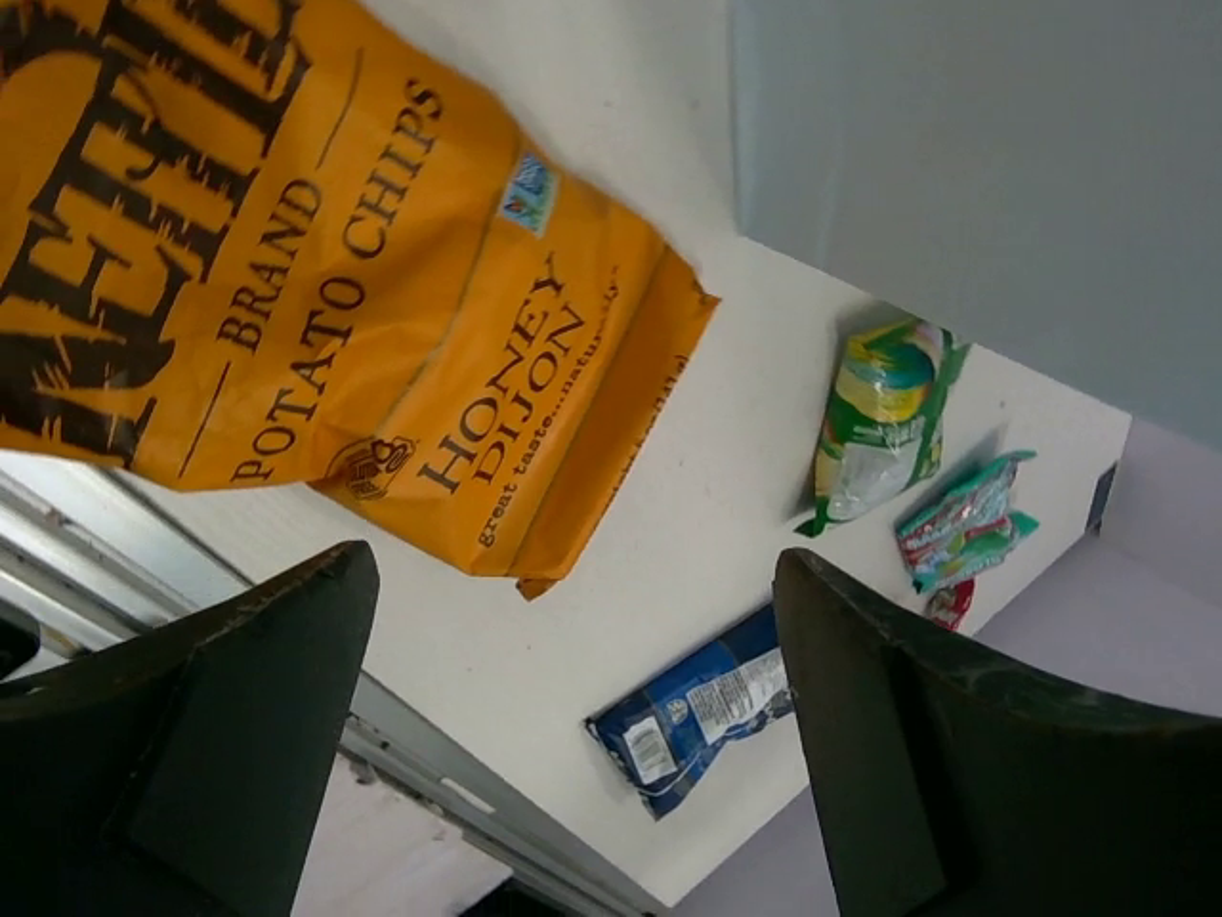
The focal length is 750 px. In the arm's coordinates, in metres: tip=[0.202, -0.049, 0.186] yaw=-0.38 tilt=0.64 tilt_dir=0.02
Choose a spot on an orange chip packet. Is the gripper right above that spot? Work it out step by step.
Orange chip packet: pixel (294, 258)
Spot straight below the gripper: (370, 336)
Error right in the image ≈ -0.013 m
Error up in the image ≈ 0.024 m
Image right, in the arm's axes = (cos(yaw), sin(yaw)) = (cos(-0.38), sin(-0.38)) = (0.929, -0.371)
Image up, in the arm's axes = (-sin(yaw), cos(yaw)) = (0.371, 0.929)
Move = error right × image right + error up × image up = -0.013 × (0.929, -0.371) + 0.024 × (0.371, 0.929) = (-0.003, 0.027) m
Goal = tip + move = (0.202, -0.049) + (-0.003, 0.027) = (0.199, -0.022) m
Length of the move = √((-0.003)² + 0.027²) = 0.027 m
Lined up (within 0.02 m)? 0.027 ≥ 0.02, so no
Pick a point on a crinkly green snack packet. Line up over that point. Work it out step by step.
Crinkly green snack packet: pixel (881, 438)
Spot straight below the gripper: (370, 336)
Error right in the image ≈ 0.297 m
Error up in the image ≈ -0.161 m
Image right, in the arm's axes = (cos(yaw), sin(yaw)) = (cos(-0.38), sin(-0.38)) = (0.929, -0.371)
Image up, in the arm's axes = (-sin(yaw), cos(yaw)) = (0.371, 0.929)
Move = error right × image right + error up × image up = 0.297 × (0.929, -0.371) + (-0.161) × (0.371, 0.929) = (0.216, -0.260) m
Goal = tip + move = (0.202, -0.049) + (0.216, -0.260) = (0.418, -0.309) m
Length of the move = √(0.216² + (-0.260)²) = 0.338 m
Already lined up (within 0.02 m)? 0.338 ≥ 0.02, so no
